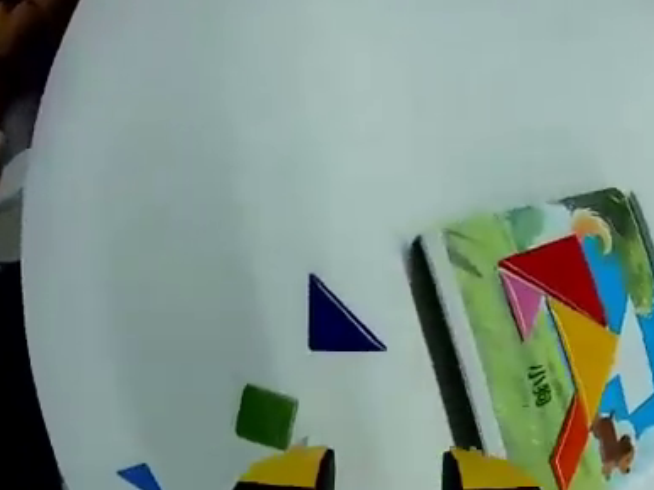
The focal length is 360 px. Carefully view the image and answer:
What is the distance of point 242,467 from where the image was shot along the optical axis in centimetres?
17.6

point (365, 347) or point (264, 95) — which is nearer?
point (365, 347)

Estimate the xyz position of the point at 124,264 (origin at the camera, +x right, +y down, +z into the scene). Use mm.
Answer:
(-131, 9, 204)

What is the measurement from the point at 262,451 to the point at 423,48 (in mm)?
295

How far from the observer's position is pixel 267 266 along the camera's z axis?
0.661ft

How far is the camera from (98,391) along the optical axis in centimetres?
18.6

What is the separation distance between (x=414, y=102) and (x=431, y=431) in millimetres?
210

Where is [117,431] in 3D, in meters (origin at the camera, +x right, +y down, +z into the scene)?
(-0.142, 0.112, 0.180)

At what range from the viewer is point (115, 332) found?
0.195 metres

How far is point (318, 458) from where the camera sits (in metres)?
0.099

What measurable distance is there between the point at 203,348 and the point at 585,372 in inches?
8.81

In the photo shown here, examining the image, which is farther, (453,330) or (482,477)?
(453,330)

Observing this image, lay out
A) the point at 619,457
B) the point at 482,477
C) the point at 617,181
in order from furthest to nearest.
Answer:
the point at 617,181, the point at 619,457, the point at 482,477

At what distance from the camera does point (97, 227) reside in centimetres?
21.1

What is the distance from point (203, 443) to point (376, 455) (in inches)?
4.01

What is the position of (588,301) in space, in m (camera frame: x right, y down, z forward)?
(0.153, 0.030, 0.168)

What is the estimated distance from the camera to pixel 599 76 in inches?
9.52

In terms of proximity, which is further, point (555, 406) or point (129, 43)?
point (129, 43)

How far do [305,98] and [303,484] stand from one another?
21.8cm

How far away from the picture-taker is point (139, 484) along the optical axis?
0.171 metres

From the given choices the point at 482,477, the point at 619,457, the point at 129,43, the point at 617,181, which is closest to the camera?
the point at 482,477

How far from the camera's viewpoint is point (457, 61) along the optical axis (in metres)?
0.235
